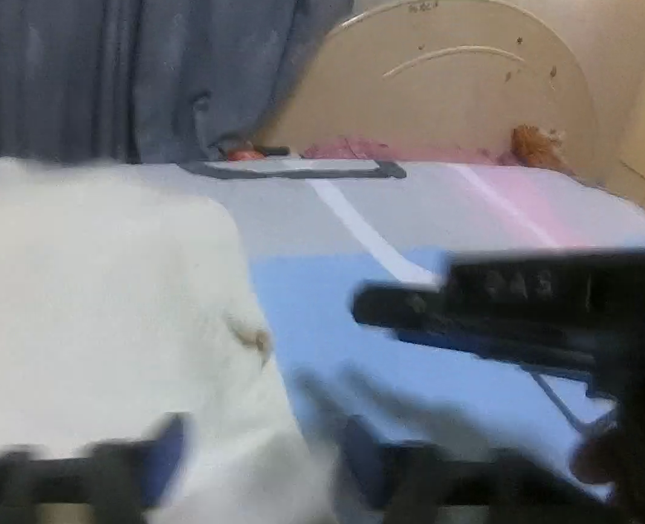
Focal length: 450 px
Looking at this photo, is the spot at (321, 126) or the spot at (406, 359) farther from where the picture was taken?
A. the spot at (406, 359) B. the spot at (321, 126)
Answer: B. the spot at (321, 126)
Report the depth value at the spot at (393, 414).
A. 22 cm B. 44 cm C. 11 cm D. 5 cm
Answer: A. 22 cm
Please tell me the depth of the spot at (366, 143) as seen from the camera.
A. 33 cm B. 148 cm C. 70 cm
Answer: B. 148 cm
Quick one: depth of the spot at (537, 407)?
A. 25 cm B. 17 cm C. 36 cm D. 51 cm
Answer: A. 25 cm
For this photo, is the spot at (52, 50) or the spot at (190, 330) closer to the camera?
A. the spot at (190, 330) B. the spot at (52, 50)
Answer: A. the spot at (190, 330)
Roughly how far is the spot at (537, 407) from the spot at (393, 414) in the actual scene?
A. 18 cm B. 50 cm C. 10 cm D. 30 cm
Answer: C. 10 cm
